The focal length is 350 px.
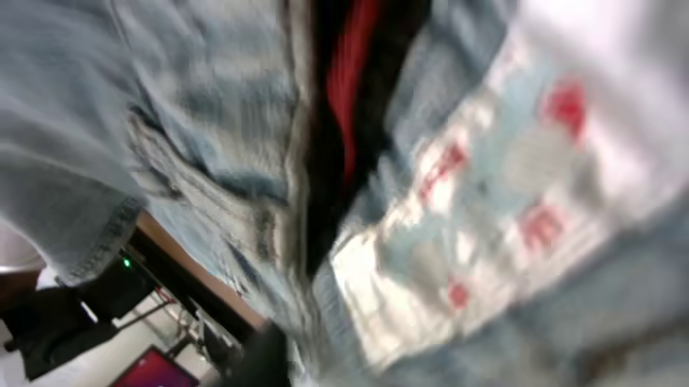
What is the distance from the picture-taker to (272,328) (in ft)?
0.246

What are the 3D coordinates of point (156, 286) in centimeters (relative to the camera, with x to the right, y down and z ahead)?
(-21.6, 11.0, 40.6)

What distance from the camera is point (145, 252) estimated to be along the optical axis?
41.0 cm

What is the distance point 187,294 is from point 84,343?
4.54 inches

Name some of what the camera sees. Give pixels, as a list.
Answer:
- white label (473,215)

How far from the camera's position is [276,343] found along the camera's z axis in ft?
0.226

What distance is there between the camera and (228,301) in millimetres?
350

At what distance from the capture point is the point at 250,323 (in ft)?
1.132

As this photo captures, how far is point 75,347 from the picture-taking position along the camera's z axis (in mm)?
357

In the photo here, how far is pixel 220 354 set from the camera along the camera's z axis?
37.8 centimetres

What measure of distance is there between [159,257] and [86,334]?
10.5cm

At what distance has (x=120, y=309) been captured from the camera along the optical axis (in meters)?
0.395

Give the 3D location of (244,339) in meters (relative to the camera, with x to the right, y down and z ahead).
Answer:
(-0.096, 0.146, 0.346)
